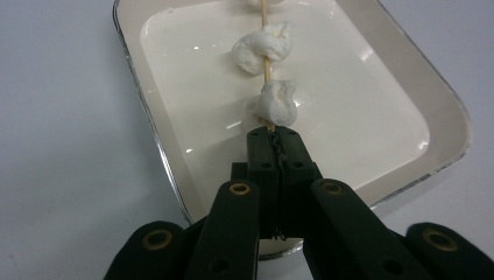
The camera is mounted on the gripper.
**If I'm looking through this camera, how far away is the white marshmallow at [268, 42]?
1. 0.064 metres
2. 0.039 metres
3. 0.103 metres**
3

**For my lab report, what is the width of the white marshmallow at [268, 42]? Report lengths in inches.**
0.6 inches.

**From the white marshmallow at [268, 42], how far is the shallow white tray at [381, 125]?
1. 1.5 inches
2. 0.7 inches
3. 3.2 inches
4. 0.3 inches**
3

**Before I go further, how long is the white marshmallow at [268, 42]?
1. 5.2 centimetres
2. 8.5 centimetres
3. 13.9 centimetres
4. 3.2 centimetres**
4

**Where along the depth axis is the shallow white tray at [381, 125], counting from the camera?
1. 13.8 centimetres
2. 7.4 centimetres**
1

